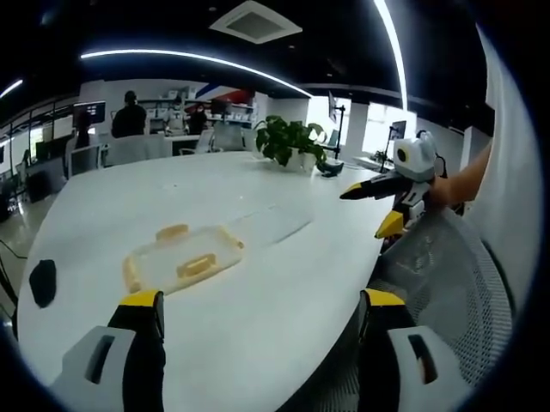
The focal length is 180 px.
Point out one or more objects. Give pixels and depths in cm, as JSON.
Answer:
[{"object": "white table", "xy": [258, 310], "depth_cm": 20.0}]

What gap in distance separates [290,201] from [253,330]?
41.3cm

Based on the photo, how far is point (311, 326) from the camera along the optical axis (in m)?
0.183

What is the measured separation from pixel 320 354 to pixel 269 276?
0.139 meters

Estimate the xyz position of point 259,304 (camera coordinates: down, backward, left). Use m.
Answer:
(0.123, -0.209, 0.013)

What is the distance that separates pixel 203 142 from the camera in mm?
2923

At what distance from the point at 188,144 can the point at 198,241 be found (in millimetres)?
3366

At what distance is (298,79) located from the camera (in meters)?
4.816

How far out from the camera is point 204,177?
26.61 inches

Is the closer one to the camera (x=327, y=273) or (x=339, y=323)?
(x=339, y=323)

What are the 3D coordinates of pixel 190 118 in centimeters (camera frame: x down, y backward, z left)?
(-244.3, -415.3, 216.8)

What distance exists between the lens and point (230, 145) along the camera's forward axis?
9.307ft

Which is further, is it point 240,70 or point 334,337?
point 240,70

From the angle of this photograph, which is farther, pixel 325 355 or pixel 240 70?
pixel 240 70

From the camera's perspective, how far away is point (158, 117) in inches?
160.59

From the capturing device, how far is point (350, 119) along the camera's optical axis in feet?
16.503

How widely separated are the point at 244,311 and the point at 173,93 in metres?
6.067

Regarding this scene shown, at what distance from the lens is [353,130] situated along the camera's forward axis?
5.053 m
